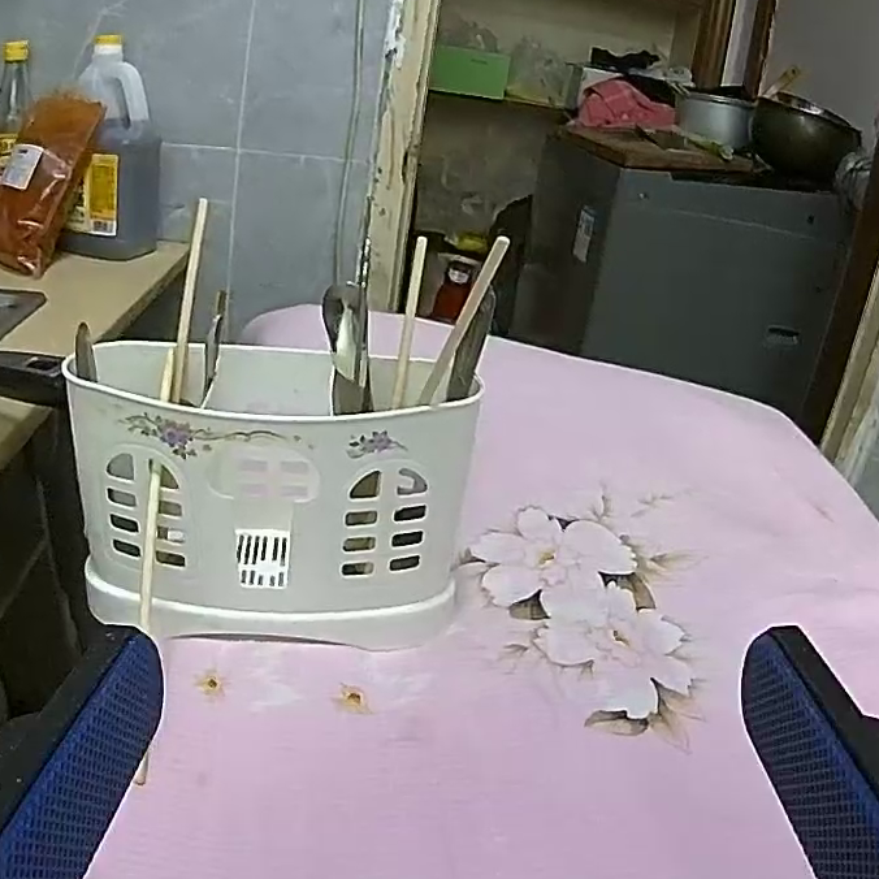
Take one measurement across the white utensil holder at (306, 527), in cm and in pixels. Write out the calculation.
Actual size ≈ 17.7 cm
Edges: (79, 482), (461, 507)
Size in pixels = √((461 − 79)² + (507 − 482)²) = 383 px
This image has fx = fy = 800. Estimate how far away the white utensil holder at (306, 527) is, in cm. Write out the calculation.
Depth = focal length × actual size / size in pixels = 800 × 17.7 / 383 = 37.0 cm
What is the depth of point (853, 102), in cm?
134.2
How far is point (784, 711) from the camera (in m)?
0.093
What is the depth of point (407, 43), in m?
0.846
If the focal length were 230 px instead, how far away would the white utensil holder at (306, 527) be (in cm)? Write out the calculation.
Depth = focal length × actual size / size in pixels = 230 × 17.7 / 383 = 10.6 cm
